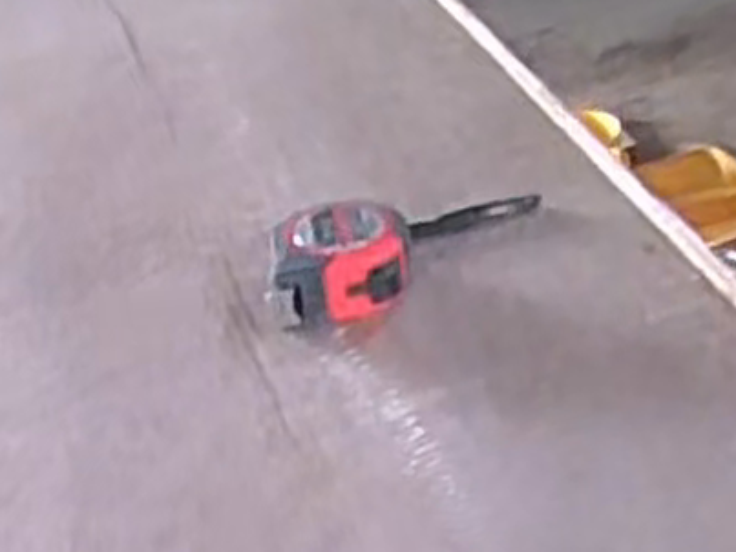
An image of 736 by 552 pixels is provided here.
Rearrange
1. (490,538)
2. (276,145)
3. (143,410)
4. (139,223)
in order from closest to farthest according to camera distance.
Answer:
(490,538) < (143,410) < (139,223) < (276,145)

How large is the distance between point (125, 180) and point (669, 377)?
0.362m

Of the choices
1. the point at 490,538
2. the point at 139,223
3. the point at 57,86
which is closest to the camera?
the point at 490,538

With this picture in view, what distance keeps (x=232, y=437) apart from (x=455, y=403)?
0.095 metres

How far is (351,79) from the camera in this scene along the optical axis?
3.044 ft

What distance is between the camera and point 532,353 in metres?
0.620

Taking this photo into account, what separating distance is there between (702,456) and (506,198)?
23.6cm

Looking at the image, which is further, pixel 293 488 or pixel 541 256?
pixel 541 256

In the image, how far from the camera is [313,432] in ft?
1.903

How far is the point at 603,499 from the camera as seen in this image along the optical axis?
0.524 m

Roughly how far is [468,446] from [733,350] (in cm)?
13.2

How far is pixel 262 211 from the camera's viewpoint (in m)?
0.764

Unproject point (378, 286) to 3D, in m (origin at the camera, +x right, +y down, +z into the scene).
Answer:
(0.005, 0.005, 0.653)

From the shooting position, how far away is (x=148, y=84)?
3.122 ft

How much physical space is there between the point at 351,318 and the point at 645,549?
7.85 inches

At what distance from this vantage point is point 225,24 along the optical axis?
1045 millimetres

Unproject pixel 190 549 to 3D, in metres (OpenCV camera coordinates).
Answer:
(-0.066, 0.102, 0.523)

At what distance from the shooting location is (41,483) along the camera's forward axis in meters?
0.570

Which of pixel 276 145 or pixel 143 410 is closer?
pixel 143 410

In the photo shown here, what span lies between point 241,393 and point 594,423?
0.152m

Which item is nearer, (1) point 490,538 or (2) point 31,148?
(1) point 490,538

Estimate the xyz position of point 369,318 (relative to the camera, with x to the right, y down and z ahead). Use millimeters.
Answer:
(1, 20, 654)

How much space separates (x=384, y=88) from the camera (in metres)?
0.906
